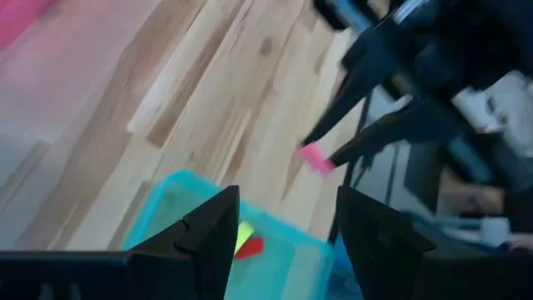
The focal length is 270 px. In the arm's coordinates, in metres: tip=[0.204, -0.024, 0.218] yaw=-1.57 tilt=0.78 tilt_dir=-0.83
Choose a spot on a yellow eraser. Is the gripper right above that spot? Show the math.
Yellow eraser: at (245, 232)
Spot straight below the gripper: (151, 193)
Error right in the picture ≈ 0.119 m
Error up in the picture ≈ -0.051 m
Picture right, in the arm's axes = (cos(yaw), sin(yaw)) = (cos(-1.57), sin(-1.57)) = (0.001, -1.000)
Picture up, in the arm's axes = (-sin(yaw), cos(yaw)) = (1.000, 0.001)
Move = error right × picture right + error up × picture up = 0.119 × (0.001, -1.000) + (-0.051) × (1.000, 0.001) = (-0.051, -0.119) m
Target = tip + move = (0.204, -0.024) + (-0.051, -0.119) = (0.153, -0.143) m
Length of the move = √((-0.051)² + (-0.119)²) = 0.129 m
Lined up (within 0.02 m)? 0.129 ≥ 0.02, so no
